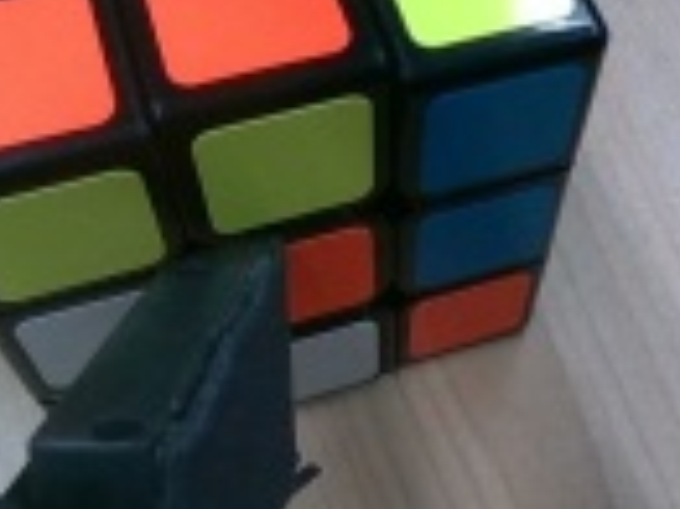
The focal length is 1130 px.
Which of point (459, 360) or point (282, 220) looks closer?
point (282, 220)

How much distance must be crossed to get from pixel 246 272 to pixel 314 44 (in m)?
0.02

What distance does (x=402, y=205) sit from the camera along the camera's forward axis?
9.6 cm

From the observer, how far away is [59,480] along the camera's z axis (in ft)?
0.22

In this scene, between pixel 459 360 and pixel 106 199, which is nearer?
pixel 106 199

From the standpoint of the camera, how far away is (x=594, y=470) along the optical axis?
13.1 cm

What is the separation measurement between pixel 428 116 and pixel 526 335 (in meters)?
0.05

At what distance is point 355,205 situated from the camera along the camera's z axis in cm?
9.4

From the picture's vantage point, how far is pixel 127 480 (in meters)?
0.07

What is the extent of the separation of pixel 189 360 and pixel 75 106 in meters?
0.02

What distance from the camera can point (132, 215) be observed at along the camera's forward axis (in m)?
0.08

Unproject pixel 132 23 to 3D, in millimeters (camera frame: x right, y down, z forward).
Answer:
(-14, -16, 78)

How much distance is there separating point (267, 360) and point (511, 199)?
24 mm

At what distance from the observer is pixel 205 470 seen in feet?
0.24

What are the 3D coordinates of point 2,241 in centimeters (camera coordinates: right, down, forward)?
(-2.2, -0.1, 7.9)

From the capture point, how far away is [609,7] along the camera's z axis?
165mm

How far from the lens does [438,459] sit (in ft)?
0.44

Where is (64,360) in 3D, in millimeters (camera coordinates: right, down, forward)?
(-22, 8, 94)

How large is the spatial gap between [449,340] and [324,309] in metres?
0.02

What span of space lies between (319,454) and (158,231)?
0.06 m
